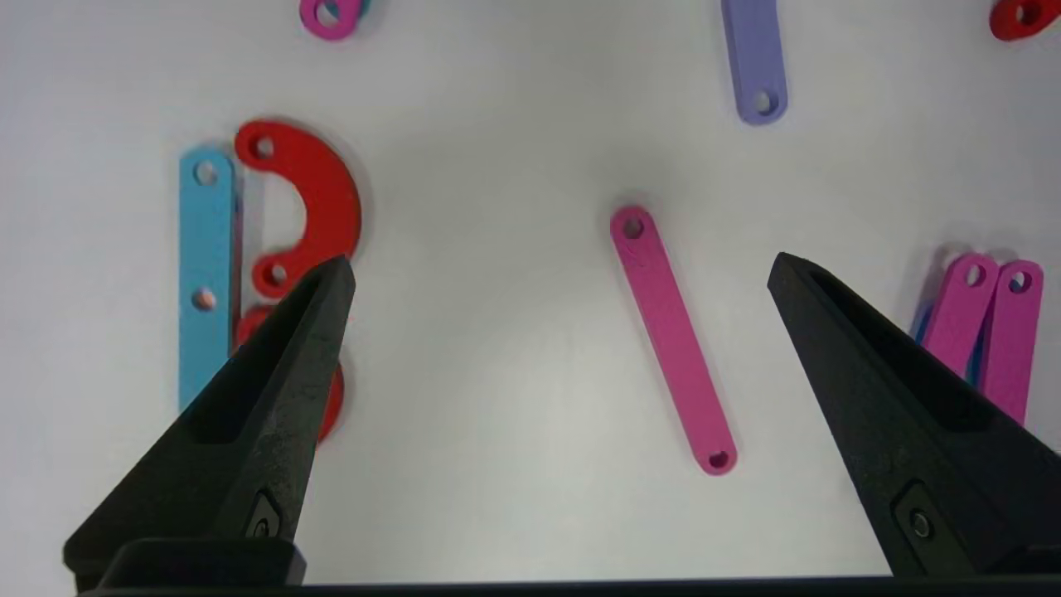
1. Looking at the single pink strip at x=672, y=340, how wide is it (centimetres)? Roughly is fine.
~2 centimetres.
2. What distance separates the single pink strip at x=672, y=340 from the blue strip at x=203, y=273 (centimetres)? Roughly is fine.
~19 centimetres.
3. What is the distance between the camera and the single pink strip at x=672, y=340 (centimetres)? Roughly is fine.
~23 centimetres.
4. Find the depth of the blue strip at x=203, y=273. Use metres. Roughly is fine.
~0.21 metres.
